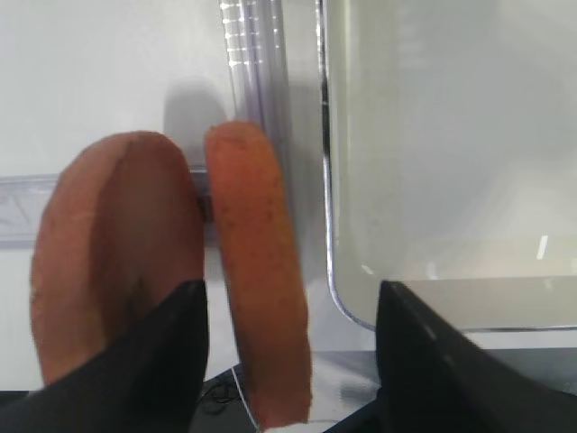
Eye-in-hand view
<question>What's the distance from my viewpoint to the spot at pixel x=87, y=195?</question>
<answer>0.107 m.</answer>
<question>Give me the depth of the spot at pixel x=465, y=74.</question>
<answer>0.167 m.</answer>
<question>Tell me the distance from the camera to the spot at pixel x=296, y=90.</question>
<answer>0.171 m.</answer>
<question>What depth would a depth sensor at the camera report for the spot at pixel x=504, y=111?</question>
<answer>0.172 m.</answer>
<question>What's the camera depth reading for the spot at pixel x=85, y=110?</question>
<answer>0.179 m.</answer>
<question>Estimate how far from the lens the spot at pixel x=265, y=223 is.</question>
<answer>0.101 m.</answer>
